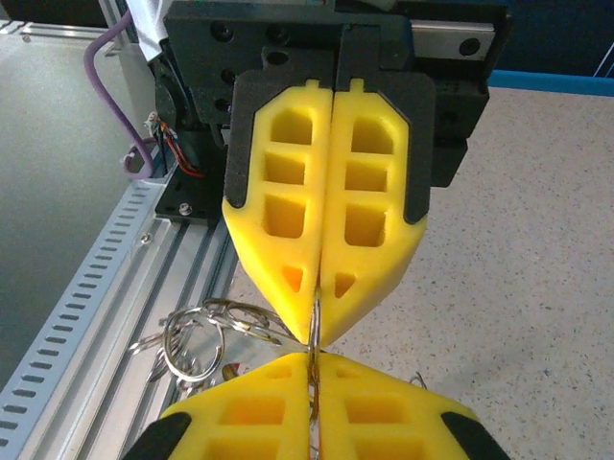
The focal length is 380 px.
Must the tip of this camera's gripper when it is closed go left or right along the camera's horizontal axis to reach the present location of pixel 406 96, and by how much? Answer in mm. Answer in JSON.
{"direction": "right", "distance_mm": 24}

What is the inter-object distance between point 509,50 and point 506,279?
45.6 centimetres

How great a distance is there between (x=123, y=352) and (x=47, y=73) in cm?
53.4

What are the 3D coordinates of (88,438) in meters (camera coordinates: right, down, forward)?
(-0.162, 0.151, 0.273)

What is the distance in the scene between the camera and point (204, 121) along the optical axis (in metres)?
0.139

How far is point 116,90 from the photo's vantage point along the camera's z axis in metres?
0.572

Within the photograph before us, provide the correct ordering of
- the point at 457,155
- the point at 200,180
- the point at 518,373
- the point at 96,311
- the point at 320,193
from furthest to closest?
the point at 200,180, the point at 96,311, the point at 518,373, the point at 457,155, the point at 320,193

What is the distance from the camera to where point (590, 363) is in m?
0.312

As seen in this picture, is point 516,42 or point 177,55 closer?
point 177,55

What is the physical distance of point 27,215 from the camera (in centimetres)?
41.2

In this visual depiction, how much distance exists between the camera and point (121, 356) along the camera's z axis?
1.024ft

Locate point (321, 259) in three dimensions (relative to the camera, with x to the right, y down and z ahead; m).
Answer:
(0.003, 0.006, 0.090)

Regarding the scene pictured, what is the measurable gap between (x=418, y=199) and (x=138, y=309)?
12.48 inches

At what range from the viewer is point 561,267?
1.225 feet

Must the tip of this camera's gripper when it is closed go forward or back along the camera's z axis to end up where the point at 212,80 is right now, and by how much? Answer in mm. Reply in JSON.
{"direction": "forward", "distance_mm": 29}

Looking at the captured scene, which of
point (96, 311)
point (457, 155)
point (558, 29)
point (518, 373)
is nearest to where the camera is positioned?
point (457, 155)

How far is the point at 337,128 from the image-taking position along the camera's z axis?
0.313ft

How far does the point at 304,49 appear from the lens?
0.107 m

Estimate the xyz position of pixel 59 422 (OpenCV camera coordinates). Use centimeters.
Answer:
(-18.8, 14.2, 28.0)

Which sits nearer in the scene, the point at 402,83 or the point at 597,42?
the point at 402,83

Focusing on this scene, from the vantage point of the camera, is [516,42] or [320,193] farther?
[516,42]

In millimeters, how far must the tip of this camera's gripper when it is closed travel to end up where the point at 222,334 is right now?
241

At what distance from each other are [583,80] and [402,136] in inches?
28.22

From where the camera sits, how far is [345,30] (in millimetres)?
102

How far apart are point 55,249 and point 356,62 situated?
0.399 metres

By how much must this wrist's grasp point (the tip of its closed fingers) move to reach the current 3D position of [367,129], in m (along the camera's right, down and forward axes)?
(0.014, -0.062, 0.006)
